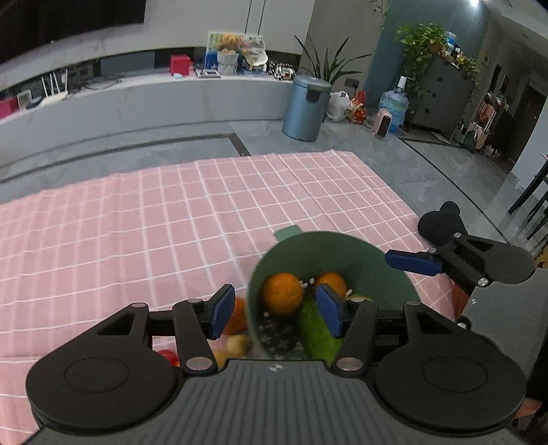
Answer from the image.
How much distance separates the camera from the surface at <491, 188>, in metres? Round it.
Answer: 2.01
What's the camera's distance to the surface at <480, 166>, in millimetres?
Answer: 2425
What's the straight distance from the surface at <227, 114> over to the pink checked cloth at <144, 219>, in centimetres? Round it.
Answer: 143
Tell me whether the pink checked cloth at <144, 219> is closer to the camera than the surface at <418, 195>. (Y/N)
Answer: Y
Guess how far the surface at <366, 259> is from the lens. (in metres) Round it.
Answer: 0.31
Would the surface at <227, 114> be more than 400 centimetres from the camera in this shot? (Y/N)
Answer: N
